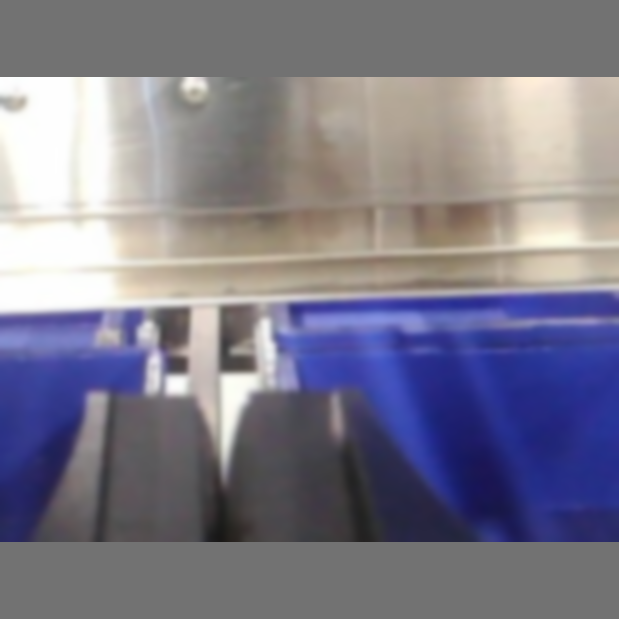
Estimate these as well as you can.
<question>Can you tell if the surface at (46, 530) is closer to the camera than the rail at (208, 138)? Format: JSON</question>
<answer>{"answer": true}</answer>
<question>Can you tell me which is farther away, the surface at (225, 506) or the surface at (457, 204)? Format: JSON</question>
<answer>{"answer": "surface at (457, 204)"}</answer>
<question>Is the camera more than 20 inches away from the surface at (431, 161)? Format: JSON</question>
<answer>{"answer": false}</answer>
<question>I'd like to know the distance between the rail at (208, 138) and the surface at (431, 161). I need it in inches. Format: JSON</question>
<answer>{"answer_in": 2.6}</answer>
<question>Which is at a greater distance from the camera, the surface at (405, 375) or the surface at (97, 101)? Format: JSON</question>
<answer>{"answer": "surface at (405, 375)"}</answer>
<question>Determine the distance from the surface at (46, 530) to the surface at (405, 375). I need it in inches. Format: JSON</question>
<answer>{"answer_in": 34.8}</answer>
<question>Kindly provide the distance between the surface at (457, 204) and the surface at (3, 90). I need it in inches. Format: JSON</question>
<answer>{"answer_in": 5.5}</answer>
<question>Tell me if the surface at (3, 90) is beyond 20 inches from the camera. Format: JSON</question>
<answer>{"answer": false}</answer>
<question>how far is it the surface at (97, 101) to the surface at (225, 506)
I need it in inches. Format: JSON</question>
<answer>{"answer_in": 9.0}</answer>
